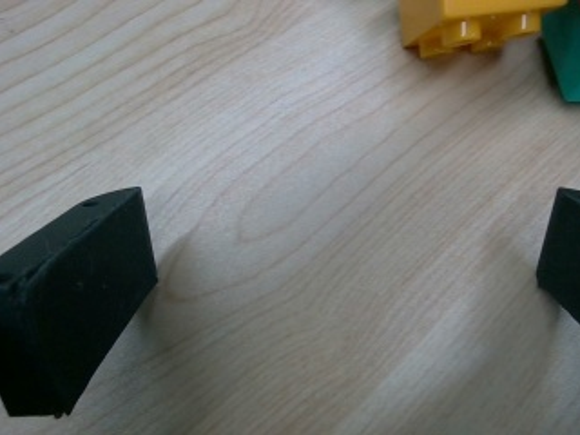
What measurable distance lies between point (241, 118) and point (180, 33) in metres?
0.04

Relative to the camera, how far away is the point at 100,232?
68 mm

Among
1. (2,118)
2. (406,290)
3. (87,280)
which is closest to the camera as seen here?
(87,280)

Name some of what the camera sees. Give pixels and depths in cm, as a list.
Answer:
- yellow brick (468, 22): 9.2 cm

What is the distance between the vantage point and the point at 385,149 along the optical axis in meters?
0.11

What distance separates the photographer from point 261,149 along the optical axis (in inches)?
4.28

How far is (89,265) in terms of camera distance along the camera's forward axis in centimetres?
6.5

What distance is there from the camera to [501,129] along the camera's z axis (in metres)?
0.11

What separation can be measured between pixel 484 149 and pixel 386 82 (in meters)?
0.03

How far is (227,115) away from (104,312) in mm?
65

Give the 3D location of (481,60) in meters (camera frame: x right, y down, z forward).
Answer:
(0.059, -0.048, 0.116)

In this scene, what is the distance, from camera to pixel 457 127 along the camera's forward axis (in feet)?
0.35

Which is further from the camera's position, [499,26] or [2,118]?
[2,118]

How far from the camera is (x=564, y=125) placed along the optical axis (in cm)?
10.6

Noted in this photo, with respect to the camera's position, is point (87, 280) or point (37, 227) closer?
point (87, 280)

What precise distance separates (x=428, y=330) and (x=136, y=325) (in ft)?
0.22

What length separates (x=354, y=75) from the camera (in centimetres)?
11.6

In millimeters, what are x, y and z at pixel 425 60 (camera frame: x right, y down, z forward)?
(41, -48, 117)
